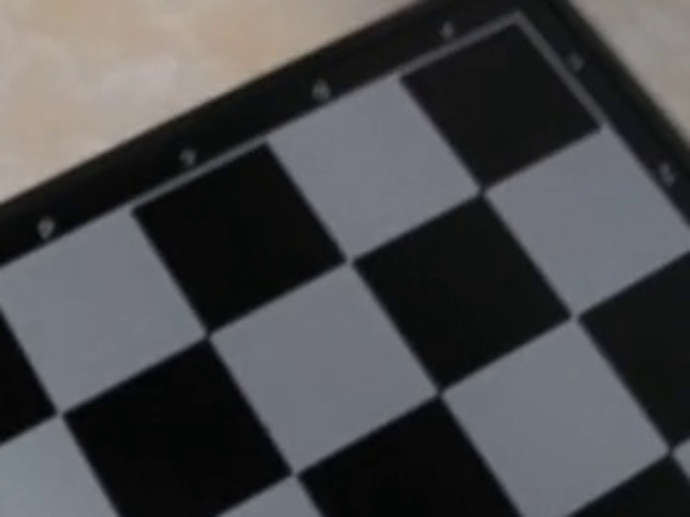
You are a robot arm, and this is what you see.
Question: Depth reading at the point at x=303, y=101?
Answer: The point at x=303, y=101 appears at a camera distance of 27.6 cm.

Question: If I'm looking through this camera, how far away is the point at x=544, y=468?
Answer: Seen from the camera, the point at x=544, y=468 lies at a depth of 24.3 cm.

Question: How far back from the lens is the point at x=305, y=326?
Answer: The range from the camera to the point at x=305, y=326 is 25.2 cm.

